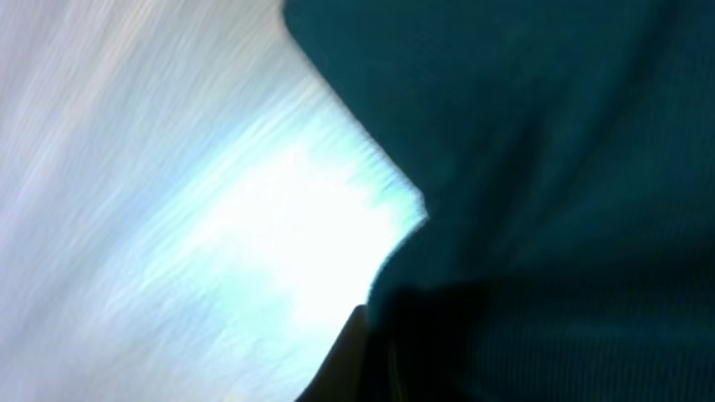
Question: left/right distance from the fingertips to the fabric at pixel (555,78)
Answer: 40mm to the right

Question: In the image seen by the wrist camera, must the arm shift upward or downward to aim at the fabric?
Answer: up

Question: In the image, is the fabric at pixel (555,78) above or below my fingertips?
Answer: above

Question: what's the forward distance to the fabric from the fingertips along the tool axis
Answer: approx. 20mm

